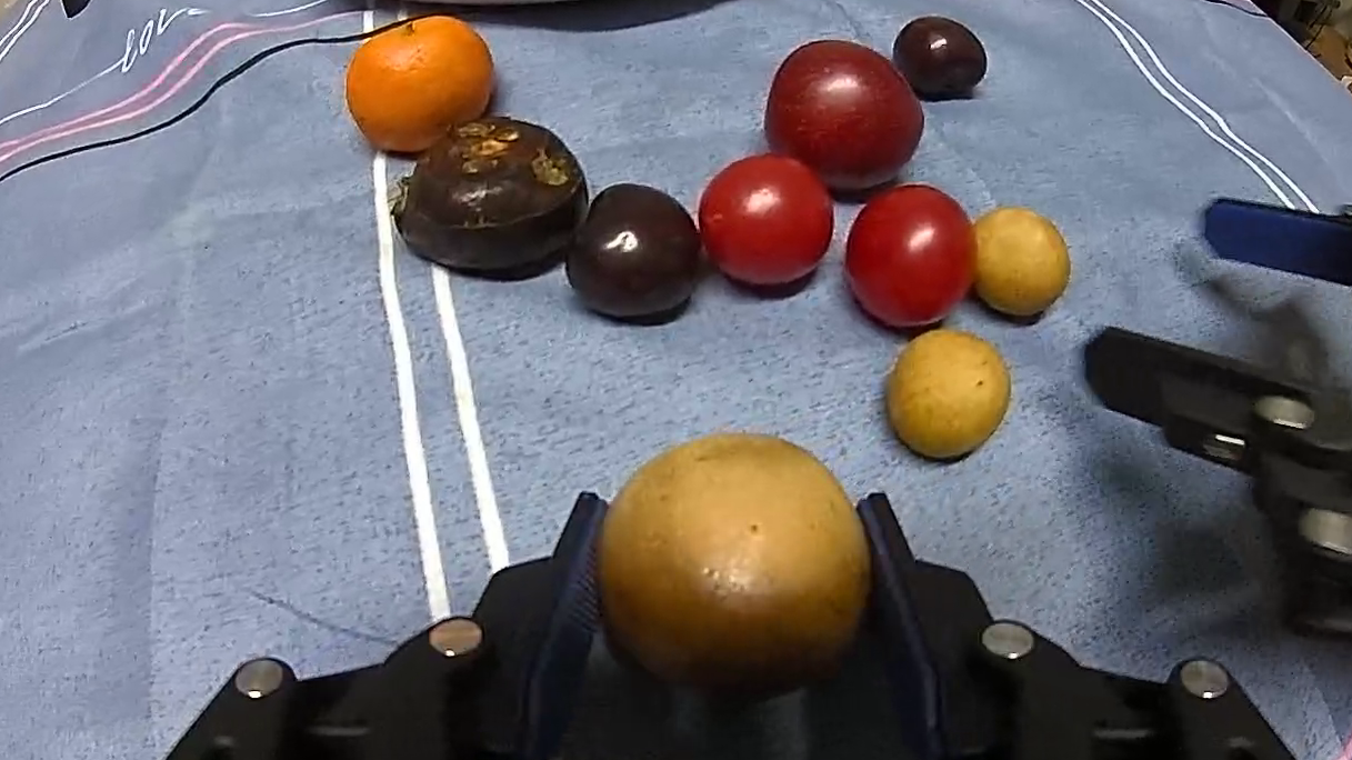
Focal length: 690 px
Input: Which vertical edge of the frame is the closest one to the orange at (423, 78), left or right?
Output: left
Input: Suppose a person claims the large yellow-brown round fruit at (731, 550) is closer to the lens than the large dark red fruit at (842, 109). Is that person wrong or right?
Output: right
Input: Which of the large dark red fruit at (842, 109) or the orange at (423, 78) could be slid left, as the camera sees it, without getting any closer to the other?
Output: the orange
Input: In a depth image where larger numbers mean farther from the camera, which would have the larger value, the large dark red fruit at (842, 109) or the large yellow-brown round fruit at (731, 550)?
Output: the large dark red fruit
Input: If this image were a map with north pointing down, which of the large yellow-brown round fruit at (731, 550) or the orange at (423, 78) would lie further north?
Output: the large yellow-brown round fruit
